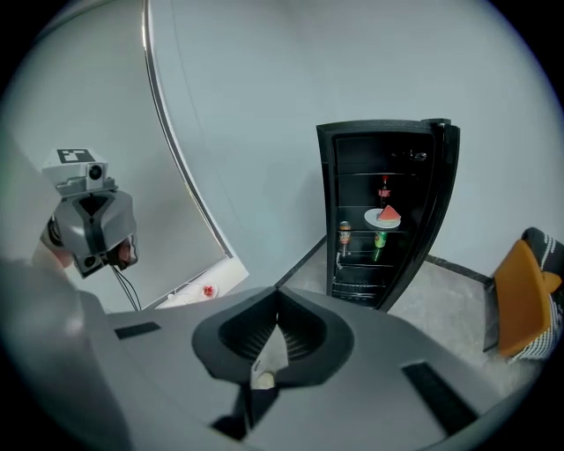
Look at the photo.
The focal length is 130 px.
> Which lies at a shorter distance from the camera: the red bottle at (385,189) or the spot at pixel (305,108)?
red bottle at (385,189)
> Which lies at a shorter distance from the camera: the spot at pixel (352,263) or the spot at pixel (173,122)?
spot at pixel (173,122)
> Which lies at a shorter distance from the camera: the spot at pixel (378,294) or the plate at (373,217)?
plate at (373,217)
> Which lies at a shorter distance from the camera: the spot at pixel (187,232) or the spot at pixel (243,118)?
spot at pixel (243,118)
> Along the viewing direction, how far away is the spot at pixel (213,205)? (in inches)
21.6
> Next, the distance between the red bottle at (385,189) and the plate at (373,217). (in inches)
5.5
